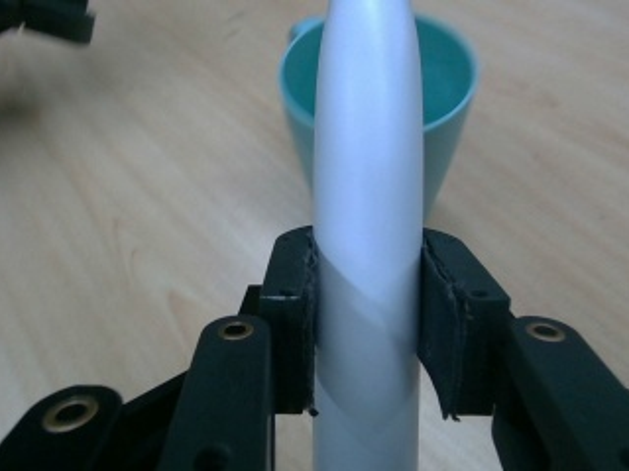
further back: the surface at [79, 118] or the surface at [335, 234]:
The surface at [79, 118]
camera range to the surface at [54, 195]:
0.30 m
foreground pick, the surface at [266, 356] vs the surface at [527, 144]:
The surface at [266, 356]
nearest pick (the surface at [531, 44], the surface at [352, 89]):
The surface at [352, 89]
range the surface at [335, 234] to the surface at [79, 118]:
0.32 m
